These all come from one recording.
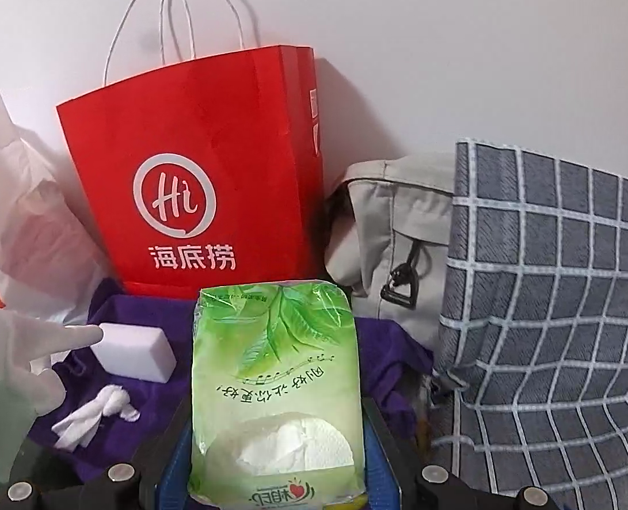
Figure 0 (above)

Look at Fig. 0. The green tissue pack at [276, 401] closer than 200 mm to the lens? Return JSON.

{"result": true}

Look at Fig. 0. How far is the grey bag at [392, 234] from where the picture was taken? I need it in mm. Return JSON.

{"result_mm": 308}

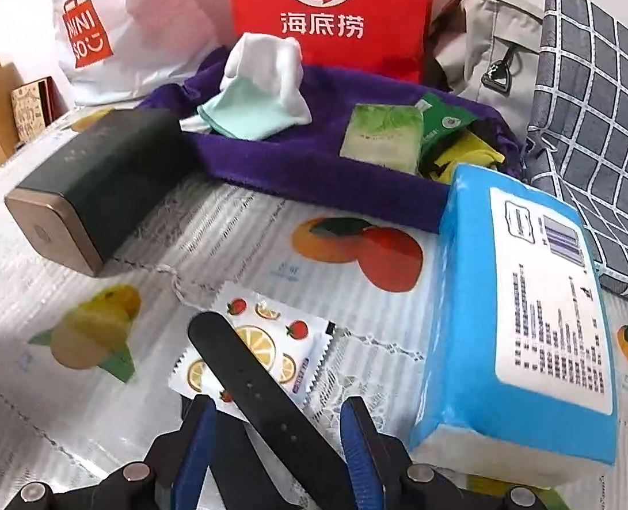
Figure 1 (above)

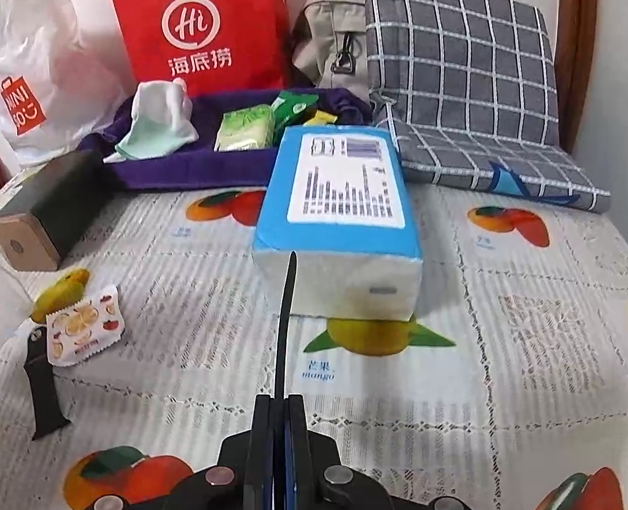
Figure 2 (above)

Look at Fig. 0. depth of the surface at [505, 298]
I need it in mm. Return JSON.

{"result_mm": 228}

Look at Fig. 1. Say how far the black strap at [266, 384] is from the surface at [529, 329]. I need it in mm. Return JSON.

{"result_mm": 115}

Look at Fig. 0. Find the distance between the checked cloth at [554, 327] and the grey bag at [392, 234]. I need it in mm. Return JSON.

{"result_mm": 160}

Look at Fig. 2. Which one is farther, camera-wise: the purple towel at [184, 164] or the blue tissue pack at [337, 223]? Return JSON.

{"result": "purple towel"}

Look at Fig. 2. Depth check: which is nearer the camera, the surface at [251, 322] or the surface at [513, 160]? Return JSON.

{"result": "surface at [251, 322]"}

